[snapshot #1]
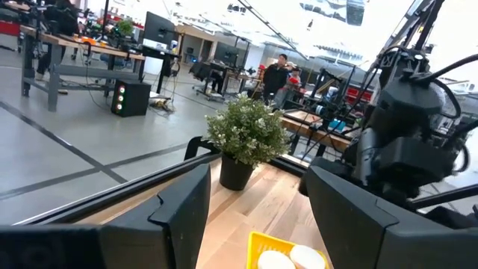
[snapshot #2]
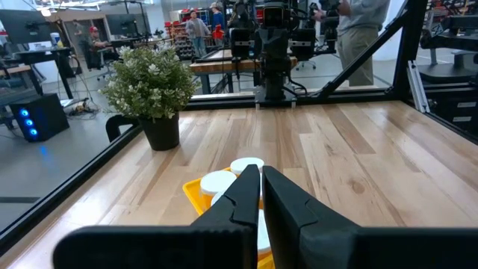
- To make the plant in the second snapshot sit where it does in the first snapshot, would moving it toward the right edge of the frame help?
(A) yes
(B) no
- A
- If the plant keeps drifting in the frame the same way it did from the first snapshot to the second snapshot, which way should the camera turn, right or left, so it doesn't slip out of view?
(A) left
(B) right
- A
